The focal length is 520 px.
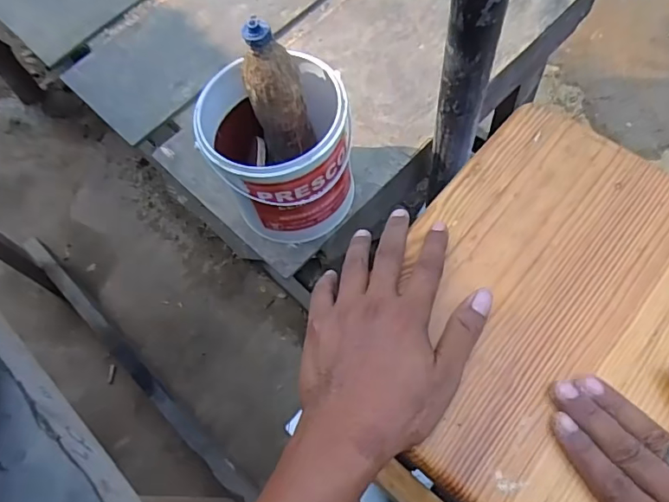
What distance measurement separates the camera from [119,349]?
1.325 metres

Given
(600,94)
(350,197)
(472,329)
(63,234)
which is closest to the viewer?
(472,329)

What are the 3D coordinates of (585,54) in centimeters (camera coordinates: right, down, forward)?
(93.8, -73.5, 194.0)

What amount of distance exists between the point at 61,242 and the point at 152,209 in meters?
0.299

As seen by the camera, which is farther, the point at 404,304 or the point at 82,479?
the point at 82,479

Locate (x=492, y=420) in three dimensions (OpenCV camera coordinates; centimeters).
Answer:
(9.8, 10.5, 32.3)

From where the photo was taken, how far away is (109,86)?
36.90 inches

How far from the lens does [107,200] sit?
5.587 ft

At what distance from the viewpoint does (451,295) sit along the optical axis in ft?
1.184

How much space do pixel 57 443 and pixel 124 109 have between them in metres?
0.594

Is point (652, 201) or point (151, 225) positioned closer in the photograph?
point (652, 201)

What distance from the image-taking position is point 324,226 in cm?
78.2

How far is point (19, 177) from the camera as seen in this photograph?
1.775 meters

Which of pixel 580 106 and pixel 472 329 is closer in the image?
pixel 472 329

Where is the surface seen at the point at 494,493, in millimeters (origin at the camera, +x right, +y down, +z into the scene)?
(94, 143, 305)

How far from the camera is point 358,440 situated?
0.279 meters

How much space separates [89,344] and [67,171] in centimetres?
59.1

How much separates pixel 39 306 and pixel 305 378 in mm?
1679

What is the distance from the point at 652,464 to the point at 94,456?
0.531 metres

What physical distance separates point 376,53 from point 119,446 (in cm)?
114.4

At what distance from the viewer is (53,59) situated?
3.322 feet

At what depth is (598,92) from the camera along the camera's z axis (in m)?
1.864

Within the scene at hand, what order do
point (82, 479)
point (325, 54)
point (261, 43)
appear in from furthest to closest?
point (325, 54)
point (261, 43)
point (82, 479)
